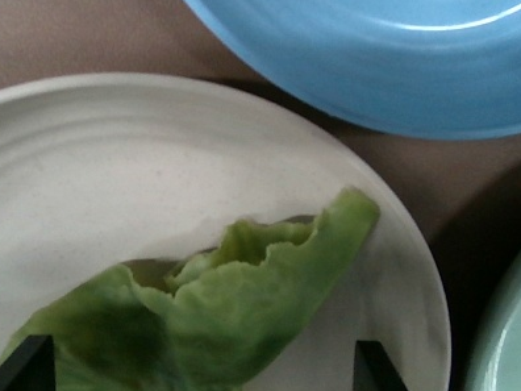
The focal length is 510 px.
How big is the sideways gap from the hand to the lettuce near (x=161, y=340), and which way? left: 0.5 in
